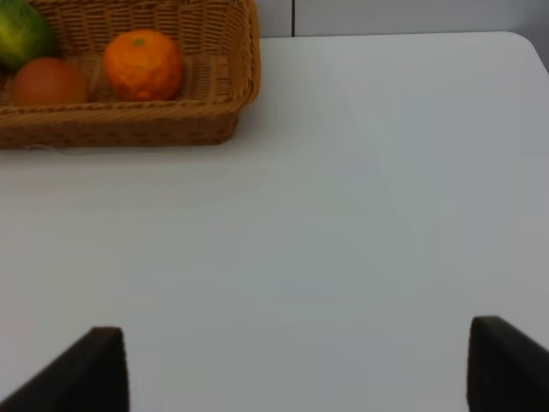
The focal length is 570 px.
Which is more close to camera, the light basket seen at (x=118, y=123) or the surface at (x=416, y=304)?
Answer:
It looks like the surface at (x=416, y=304) is nearer.
What's the depth of the surface at (x=362, y=221) in this frame? Give it in mm.
Answer:
Somewhere near 490mm.
Check if the surface at (x=149, y=381) is closer to camera than the surface at (x=34, y=258). Yes or no?
Answer:
Yes
What's the depth of the surface at (x=507, y=289) in this frame? Give it in mm.
Answer:
It's 445mm away.
Can you tell how far the surface at (x=155, y=20) is from the camera? Give it in mm.
Answer:
617mm, roughly.
